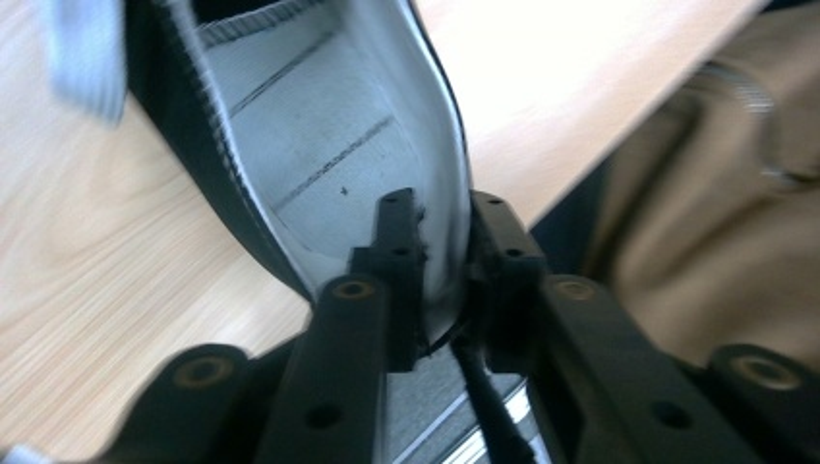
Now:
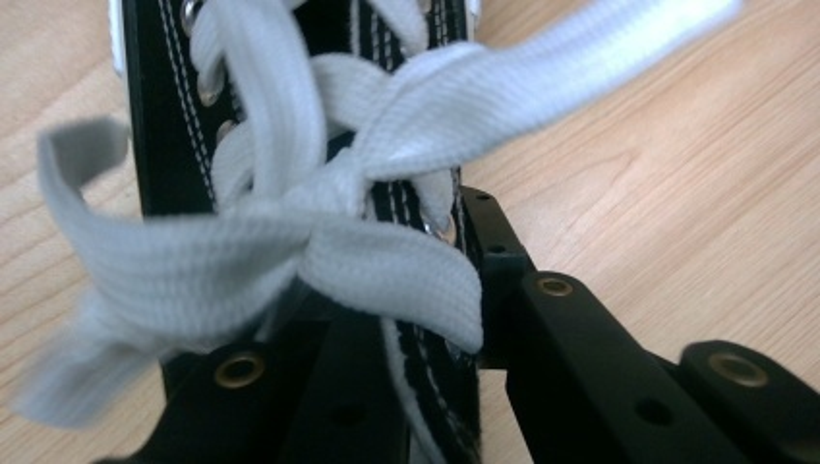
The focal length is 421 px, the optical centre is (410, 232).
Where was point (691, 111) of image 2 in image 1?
out of view
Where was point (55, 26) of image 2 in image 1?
out of view
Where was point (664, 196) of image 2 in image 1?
out of view
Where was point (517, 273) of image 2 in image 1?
on the gripper
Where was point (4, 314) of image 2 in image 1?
out of view
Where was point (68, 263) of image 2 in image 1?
out of view
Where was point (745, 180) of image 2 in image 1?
out of view
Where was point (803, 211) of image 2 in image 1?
out of view
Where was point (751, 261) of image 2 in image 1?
out of view
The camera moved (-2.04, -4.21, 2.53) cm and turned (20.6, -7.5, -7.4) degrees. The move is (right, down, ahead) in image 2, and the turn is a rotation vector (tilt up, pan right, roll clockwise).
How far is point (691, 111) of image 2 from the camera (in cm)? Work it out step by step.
Same point in image 1: out of view, so can't triangulate
Estimated depth ≈ 14.7 cm
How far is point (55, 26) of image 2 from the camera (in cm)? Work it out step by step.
Same point in image 1: out of view, so can't triangulate
Estimated depth ≈ 12.1 cm
